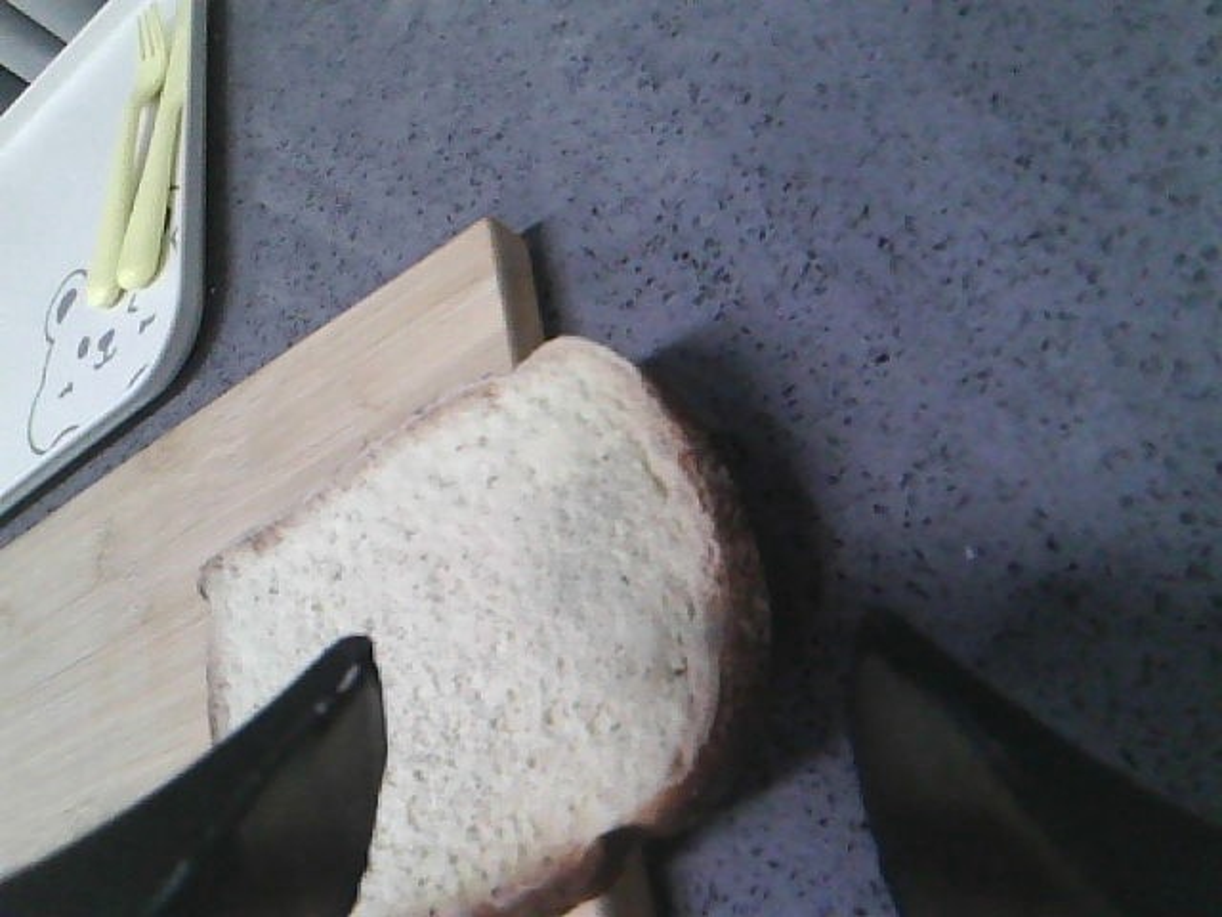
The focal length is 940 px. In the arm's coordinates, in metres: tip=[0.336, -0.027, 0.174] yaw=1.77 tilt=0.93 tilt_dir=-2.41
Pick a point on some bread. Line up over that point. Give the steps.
Bread: at (518, 595)
Going straight down, the gripper lands at: (852, 739)
Error right in the picture ≈ -0.051 m
Error up in the picture ≈ 0.027 m
Picture right, in the arm's axes = (cos(yaw), sin(yaw)) = (cos(1.77), sin(1.77)) = (-0.198, 0.980)
Picture up, in the arm's axes = (-sin(yaw), cos(yaw)) = (-0.980, -0.198)
Move = error right × picture right + error up × picture up = -0.051 × (-0.198, 0.980) + 0.027 × (-0.980, -0.198) = (-0.016, -0.055) m
Goal = tip + move = (0.336, -0.027) + (-0.016, -0.055) = (0.320, -0.082) m
Length of the move = √((-0.016)² + (-0.055)²) = 0.057 m
Lined up before the move (within 0.02 m)? 0.057 ≥ 0.02, so no
